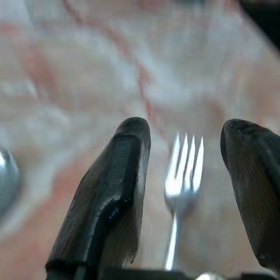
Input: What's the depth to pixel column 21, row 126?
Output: approximately 194 millimetres
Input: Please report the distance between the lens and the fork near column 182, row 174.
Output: approximately 161 millimetres
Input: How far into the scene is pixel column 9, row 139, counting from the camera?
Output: approximately 184 millimetres
